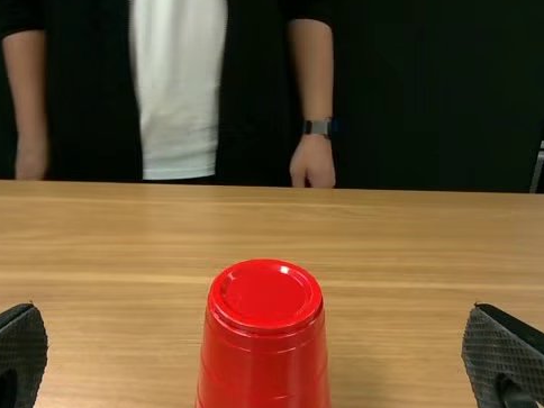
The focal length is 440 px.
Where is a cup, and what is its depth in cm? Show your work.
Position in the image: (263, 387)
Endpoints: (201, 348), (325, 348)
Span in the image = 325 - 201 = 124 px
Real span ≈ 6.7 cm
Distance = focal length × real span / span in the image = 440 × 6.7 / 124 = 23.8 cm
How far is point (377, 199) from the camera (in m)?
0.611
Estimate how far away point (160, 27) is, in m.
0.617
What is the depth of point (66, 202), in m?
0.590
